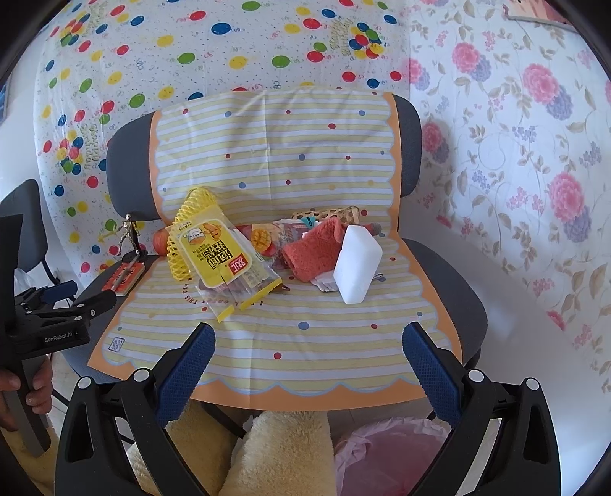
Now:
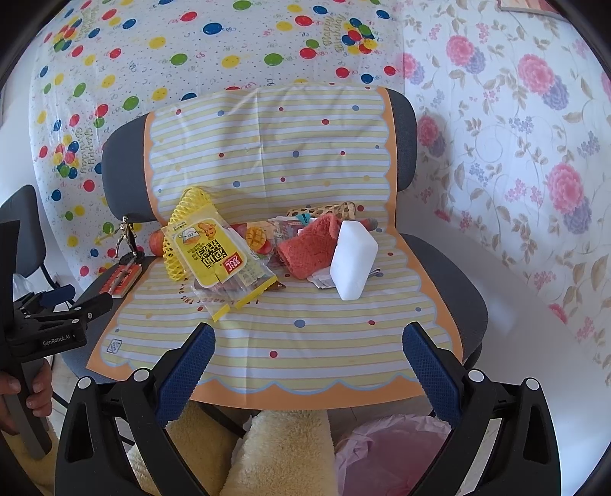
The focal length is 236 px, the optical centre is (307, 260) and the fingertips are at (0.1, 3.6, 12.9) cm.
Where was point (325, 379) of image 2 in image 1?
[328, 381]
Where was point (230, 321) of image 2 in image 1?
[235, 322]
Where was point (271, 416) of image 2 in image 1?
[272, 418]
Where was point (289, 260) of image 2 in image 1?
[294, 263]
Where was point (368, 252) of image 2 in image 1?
[372, 257]
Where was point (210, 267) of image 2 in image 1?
[215, 268]
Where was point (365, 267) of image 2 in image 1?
[369, 271]
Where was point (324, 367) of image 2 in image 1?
[327, 369]
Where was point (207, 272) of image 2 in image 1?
[212, 273]
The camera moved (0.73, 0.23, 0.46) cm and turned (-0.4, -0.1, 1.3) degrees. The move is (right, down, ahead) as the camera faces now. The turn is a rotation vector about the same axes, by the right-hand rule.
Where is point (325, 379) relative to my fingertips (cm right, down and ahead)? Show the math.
Match in image 1: (328, 381)
Lens distortion: too large to triangulate
Estimated depth ≈ 25.6 cm
Right of the camera ≈ 2.1 cm
Down from the camera ≈ 14.3 cm
From the fingertips = (right, down, depth) − fingertips = (2.1, 14.3, 25.6) − (0.1, 3.6, 12.9) = (2.0, 10.7, 12.7) cm
Is that point where the fingertips would close? no
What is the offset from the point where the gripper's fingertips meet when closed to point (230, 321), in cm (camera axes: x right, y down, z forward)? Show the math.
Match in image 1: (235, 322)
Lens distortion: small
Corrected for the turn = (235, 322) rotated by (0.4, 0.1, -1.3) degrees = (237, 322)
Parallax in x = 237 − 230 = 7 px, too small to triangulate
Estimated depth ≈ 31.2 cm
Right of the camera ≈ -10.9 cm
Down from the camera ≈ 8.6 cm
From the fingertips = (right, down, depth) − fingertips = (-10.9, 8.6, 31.2) − (0.1, 3.6, 12.9) = (-11.0, 5.0, 18.3) cm
Is that point where the fingertips would close? no
